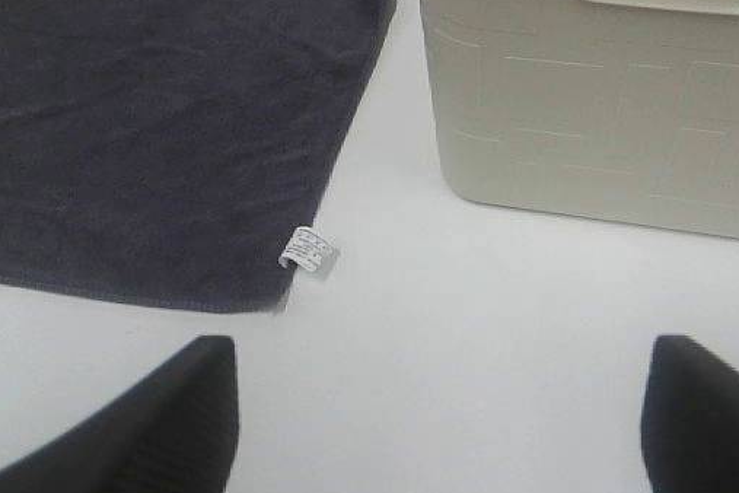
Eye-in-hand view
viewer distance to the beige basket located at [628, 94] ... 0.34 m
left or right the beige basket located at [628, 94] ... right
